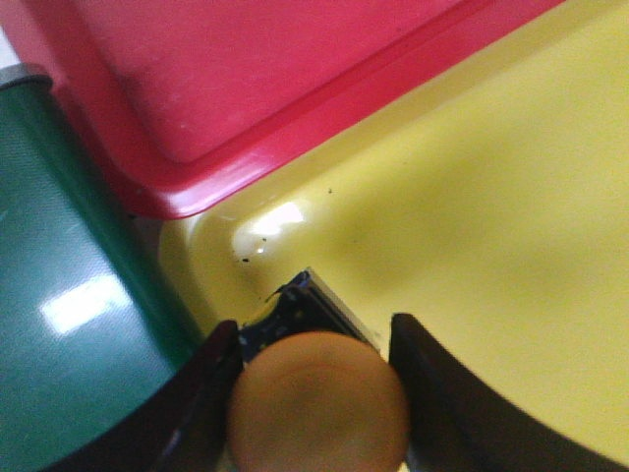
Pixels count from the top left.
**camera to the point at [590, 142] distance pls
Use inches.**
That's 8.7 in.

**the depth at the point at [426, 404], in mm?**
It's roughly 86 mm from the lens.

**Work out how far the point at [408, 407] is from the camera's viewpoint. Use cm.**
Its depth is about 9.7 cm.

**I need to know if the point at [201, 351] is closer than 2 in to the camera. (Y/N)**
N

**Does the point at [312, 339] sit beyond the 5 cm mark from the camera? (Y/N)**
Y

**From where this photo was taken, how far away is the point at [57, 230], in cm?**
The point at [57, 230] sits about 15.8 cm away.

